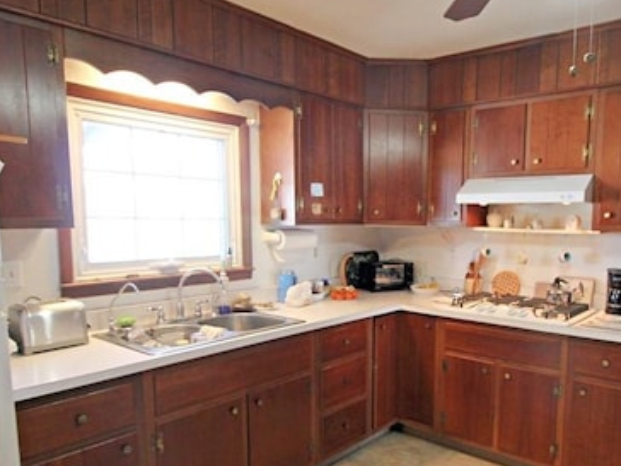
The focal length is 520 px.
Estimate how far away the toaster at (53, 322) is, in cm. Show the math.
Opposite edges: (8, 325), (89, 325)
Real size: about 34.0 cm
Apparent size = 89 - 8 = 81 px
Depth = focal length * real size / apparent size = 520 * 34.0 / 81 = 218.3 cm
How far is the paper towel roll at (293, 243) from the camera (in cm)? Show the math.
Opposite edges: (264, 242), (317, 235)
Real size: about 35.6 cm
Apparent size = sqrt((317 - 264)^2 + (242 - 235)^2) = 53 px
Depth = focal length * real size / apparent size = 520 * 35.6 / 53 = 349.3 cm
